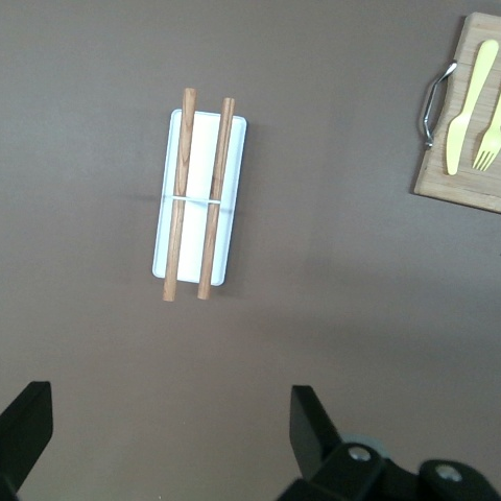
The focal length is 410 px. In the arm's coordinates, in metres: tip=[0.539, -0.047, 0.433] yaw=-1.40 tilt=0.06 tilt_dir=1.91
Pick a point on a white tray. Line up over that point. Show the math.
White tray: at (207, 122)
Going straight down, the gripper lands at: (204, 278)
Error right in the image ≈ 0.003 m
Error up in the image ≈ 0.201 m
Image right, in the arm's axes = (cos(yaw), sin(yaw)) = (cos(-1.40), sin(-1.40)) = (0.170, -0.985)
Image up, in the arm's axes = (-sin(yaw), cos(yaw)) = (0.985, 0.170)
Move = error right * image right + error up * image up = 0.003 * (0.170, -0.985) + 0.201 * (0.985, 0.170) = (0.198, 0.031) m
New position = tip + move = (0.539, -0.047) + (0.198, 0.031) = (0.737, -0.016) m
Length of the move = sqrt(0.198^2 + 0.031^2) = 0.200 m
Lined up to begin with (within 0.02 m)? 0.200 >= 0.02, so no
